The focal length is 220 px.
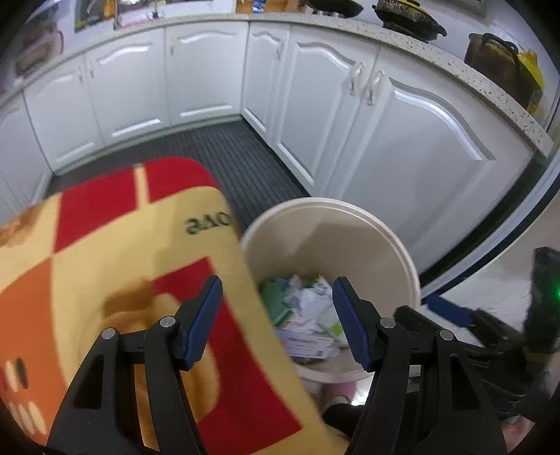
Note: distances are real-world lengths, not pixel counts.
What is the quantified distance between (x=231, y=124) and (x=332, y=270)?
1.23 metres

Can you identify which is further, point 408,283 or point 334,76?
point 334,76

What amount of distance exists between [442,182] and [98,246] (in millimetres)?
618

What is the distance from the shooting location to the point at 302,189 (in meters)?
1.00

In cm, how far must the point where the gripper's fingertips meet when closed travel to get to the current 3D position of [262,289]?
31.1

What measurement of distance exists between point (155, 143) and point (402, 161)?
1.28 m

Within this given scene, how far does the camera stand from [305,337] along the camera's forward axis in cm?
34.3

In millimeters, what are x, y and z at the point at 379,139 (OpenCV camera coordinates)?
(283, -248, 509)

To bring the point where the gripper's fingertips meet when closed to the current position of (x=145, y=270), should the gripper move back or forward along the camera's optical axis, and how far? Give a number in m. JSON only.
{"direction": "forward", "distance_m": 0.028}

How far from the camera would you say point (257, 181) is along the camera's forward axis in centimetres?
99.2

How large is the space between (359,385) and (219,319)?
63.0 centimetres

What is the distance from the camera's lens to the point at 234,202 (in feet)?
2.97

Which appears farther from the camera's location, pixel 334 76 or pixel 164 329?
pixel 334 76

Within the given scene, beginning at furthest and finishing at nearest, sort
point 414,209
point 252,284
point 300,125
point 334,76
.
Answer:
point 300,125 > point 334,76 > point 414,209 > point 252,284

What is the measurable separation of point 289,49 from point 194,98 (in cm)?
68.7

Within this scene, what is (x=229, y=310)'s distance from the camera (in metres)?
0.15

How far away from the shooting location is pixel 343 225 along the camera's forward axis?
0.36 m

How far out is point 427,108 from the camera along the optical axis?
344mm

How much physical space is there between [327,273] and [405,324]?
1.057 feet

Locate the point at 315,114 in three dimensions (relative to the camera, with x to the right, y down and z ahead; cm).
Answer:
(14.3, -41.8, 70.4)

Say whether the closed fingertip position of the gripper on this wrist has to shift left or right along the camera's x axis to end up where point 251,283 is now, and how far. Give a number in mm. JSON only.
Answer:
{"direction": "left", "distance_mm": 21}

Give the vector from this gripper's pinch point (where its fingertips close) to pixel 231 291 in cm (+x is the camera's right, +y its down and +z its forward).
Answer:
(-3.6, 1.5, 3.4)

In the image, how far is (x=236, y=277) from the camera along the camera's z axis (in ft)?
0.57

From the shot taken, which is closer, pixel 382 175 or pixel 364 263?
pixel 364 263

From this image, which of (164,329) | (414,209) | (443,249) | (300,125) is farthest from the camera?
(300,125)

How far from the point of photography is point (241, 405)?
0.367 feet

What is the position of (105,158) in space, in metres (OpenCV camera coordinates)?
(-1.070, -0.443, 0.973)
